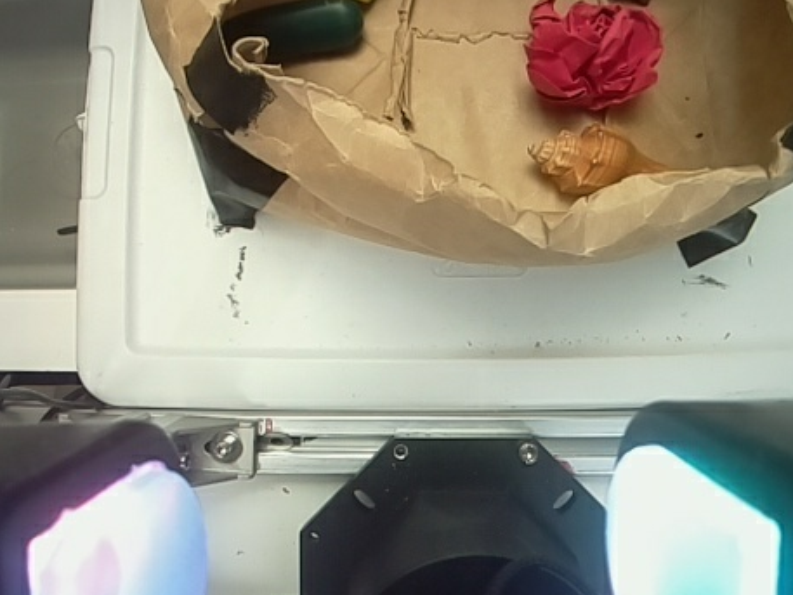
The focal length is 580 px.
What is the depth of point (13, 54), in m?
0.348
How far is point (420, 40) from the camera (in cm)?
29.6
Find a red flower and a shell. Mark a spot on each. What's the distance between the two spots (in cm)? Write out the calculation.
Red flower: at (592, 56), depth ≈ 24.9 cm
Shell: at (585, 163), depth ≈ 26.0 cm
Difference across the image ≈ 4.6 cm
Depth difference = 26.0 − 24.9 = 1.1 cm
Total distance = √(difference across the image² + depth difference²) = √(4.6² + 1.1²) = 4.7 cm
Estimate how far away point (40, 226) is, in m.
0.339
